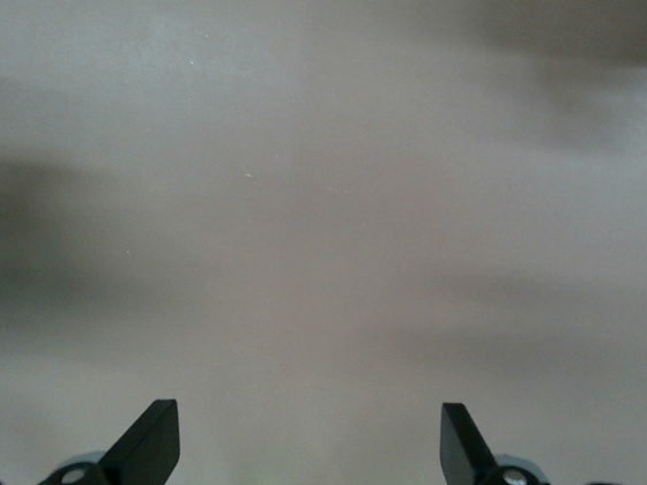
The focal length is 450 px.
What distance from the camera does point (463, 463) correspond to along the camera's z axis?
0.117 meters

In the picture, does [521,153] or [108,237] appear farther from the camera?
[108,237]

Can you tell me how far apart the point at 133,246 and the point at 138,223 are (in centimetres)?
3.2

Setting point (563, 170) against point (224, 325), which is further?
point (224, 325)

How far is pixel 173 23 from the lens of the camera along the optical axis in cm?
52.3

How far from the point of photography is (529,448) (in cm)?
61.4

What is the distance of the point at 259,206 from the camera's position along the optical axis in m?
0.563

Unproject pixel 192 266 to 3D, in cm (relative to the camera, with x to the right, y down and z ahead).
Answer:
(-17.0, 3.1, 58.7)

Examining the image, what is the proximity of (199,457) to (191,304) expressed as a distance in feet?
0.783

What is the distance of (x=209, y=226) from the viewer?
573 mm

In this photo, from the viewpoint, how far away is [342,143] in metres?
0.540

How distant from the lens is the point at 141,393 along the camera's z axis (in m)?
0.633

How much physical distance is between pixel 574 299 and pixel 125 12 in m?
0.651

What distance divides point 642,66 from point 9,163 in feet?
2.526

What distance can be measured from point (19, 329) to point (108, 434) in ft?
0.632

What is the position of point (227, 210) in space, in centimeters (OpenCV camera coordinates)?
(-12.0, -4.0, 56.7)

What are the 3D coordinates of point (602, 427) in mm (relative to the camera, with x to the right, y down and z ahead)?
(392, 261, 600)

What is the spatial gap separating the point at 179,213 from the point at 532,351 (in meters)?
0.496

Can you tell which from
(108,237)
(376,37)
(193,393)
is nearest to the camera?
(376,37)

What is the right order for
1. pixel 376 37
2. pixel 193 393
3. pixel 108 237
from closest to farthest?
pixel 376 37
pixel 108 237
pixel 193 393

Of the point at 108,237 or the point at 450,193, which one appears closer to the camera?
the point at 450,193

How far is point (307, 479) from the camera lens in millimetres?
648

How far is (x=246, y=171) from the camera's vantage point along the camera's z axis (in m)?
0.555
